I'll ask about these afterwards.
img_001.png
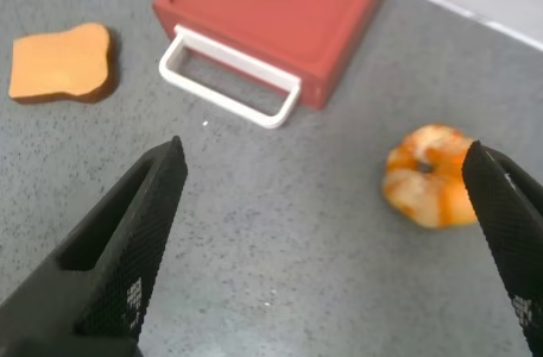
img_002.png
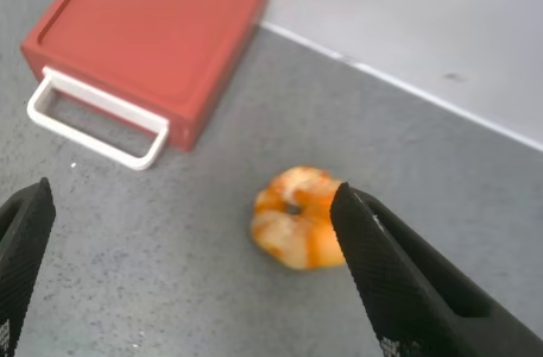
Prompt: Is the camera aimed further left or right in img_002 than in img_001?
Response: right

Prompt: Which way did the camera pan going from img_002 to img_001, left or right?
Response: left

